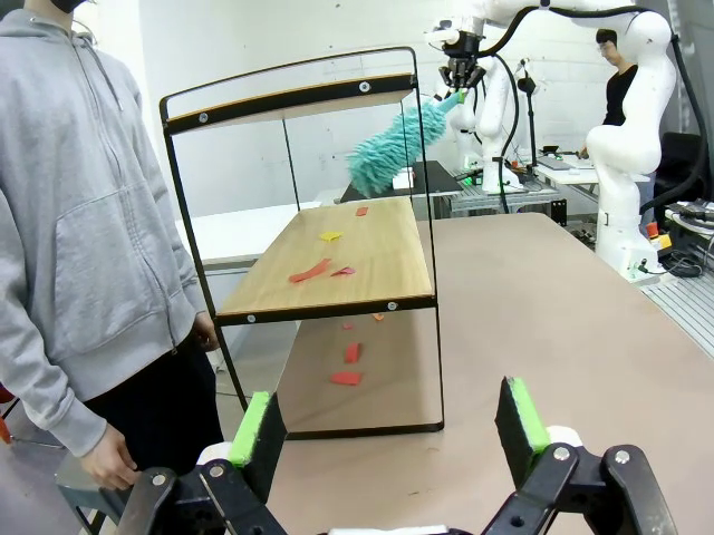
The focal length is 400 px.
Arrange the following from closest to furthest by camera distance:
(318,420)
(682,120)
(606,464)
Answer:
1. (606,464)
2. (318,420)
3. (682,120)

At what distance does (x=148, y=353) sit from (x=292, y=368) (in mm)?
222

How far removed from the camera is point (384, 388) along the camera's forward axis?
480 millimetres

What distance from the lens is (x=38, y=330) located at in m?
0.383

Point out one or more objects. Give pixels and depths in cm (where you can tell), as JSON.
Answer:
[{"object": "shelf", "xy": [379, 262], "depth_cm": 42.1}, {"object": "duster", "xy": [396, 146]}]

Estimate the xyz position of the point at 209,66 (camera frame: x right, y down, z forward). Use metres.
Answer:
(-0.999, -1.398, 2.347)

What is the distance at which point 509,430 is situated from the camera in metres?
0.120

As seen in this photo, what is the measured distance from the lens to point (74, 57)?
1.349ft

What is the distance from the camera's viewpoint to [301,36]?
3.097 meters

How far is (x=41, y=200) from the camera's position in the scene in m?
0.367

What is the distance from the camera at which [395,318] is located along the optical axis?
2.094ft

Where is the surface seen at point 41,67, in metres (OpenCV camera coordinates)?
(-0.398, -0.261, 0.346)

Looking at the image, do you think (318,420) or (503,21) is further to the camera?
(503,21)

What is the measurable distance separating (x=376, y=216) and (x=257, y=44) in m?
3.294

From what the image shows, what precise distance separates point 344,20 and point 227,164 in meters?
1.717

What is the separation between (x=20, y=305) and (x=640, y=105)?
121.7 cm

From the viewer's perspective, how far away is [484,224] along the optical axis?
101.7 centimetres

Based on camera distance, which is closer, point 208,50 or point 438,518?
point 438,518
